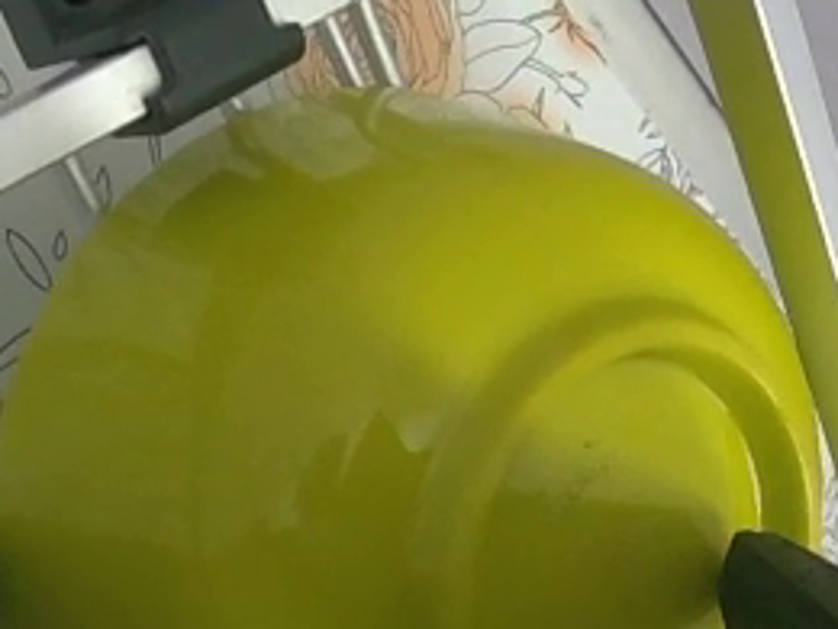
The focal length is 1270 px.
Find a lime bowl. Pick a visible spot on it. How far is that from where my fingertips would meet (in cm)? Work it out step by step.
Where the fingertips would meet: pixel (349, 562), depth ≈ 14.9 cm
Lime bowl: pixel (327, 498), depth ≈ 12.1 cm
Forward = object depth - fingertip depth = 12.1 - 14.9 = -2.8 cm
Right of the fingertips ≈ -0.2 cm
Down from the fingertips ≈ -0.9 cm
Straight-line distance = sqrt(forward^2 + right^2 + down^2) = sqrt((-2.8)^2 + (-0.2)^2 + (-0.9)^2) = 2.9 cm
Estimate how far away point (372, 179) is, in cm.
13.1
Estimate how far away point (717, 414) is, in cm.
13.6
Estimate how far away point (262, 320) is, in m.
0.126
